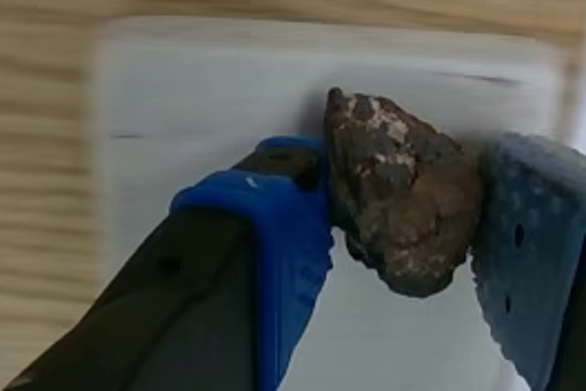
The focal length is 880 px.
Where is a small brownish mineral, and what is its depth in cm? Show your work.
Location: (407, 192)
Edges: (383, 280), (410, 113)
Span in pixels = √((410 − 383)² + (280 − 113)²) = 169 px
Actual span ≈ 2.5 cm
Distance = focal length × actual span / span in pixels = 880 × 2.5 / 169 = 13.0 cm
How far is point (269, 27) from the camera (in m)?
0.116
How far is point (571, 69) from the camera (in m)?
0.126
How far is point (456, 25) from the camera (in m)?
0.122
